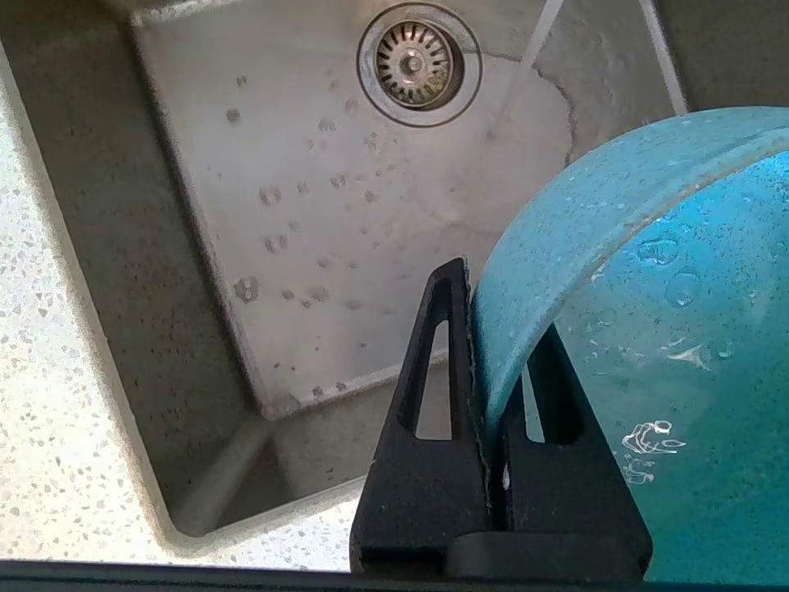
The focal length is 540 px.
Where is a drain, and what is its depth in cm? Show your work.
Pixel: (417, 48)
Edge pixels: (357, 64), (481, 64)
Apparent size = 481 - 357 = 124 px
Actual size ≈ 12.1 cm
Depth = focal length * actual size / apparent size = 540 * 12.1 / 124 = 52.7 cm
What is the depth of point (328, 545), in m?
0.281
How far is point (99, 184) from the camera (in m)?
0.329
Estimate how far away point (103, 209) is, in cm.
32.5
